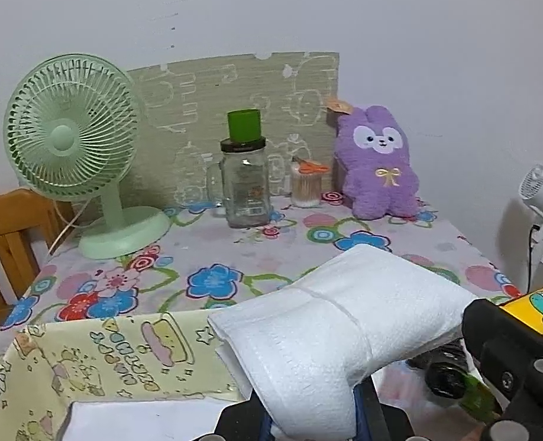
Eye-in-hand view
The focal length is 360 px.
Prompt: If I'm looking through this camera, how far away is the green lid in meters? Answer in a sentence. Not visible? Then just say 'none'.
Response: That's 0.548 metres.

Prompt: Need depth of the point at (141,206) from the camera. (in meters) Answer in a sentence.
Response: That's 0.716 metres.

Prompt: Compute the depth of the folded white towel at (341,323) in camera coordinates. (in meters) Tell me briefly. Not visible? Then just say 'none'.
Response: Roughly 0.099 metres from the viewpoint.

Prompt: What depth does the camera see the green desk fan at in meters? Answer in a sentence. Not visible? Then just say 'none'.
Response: I'd say 0.432 metres.

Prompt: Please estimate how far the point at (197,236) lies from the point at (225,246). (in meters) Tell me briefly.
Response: Just about 0.070 metres.

